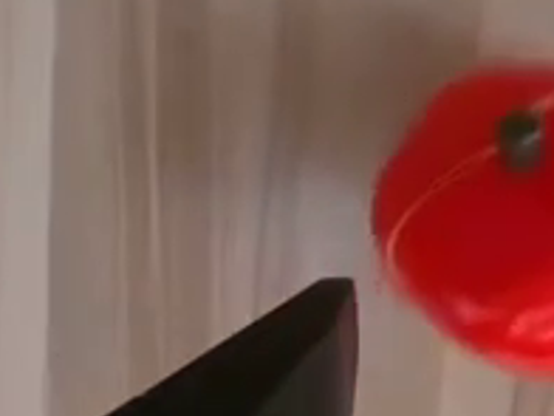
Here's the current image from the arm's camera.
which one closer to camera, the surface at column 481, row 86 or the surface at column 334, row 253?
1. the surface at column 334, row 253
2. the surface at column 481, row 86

2

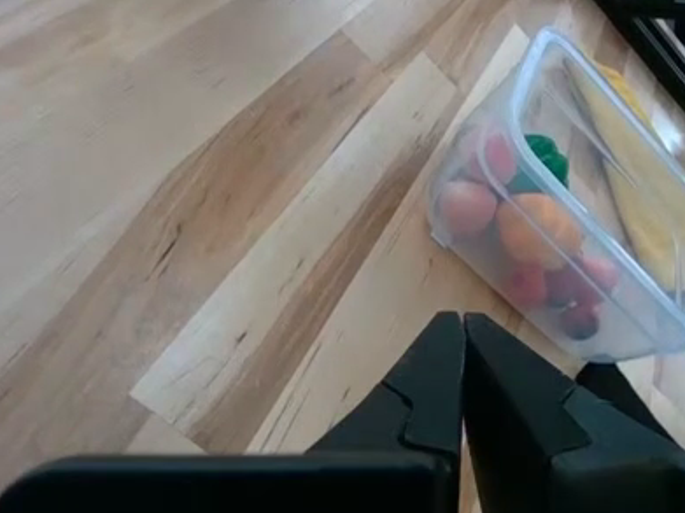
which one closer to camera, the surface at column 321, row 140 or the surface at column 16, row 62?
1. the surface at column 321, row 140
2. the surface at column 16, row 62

2

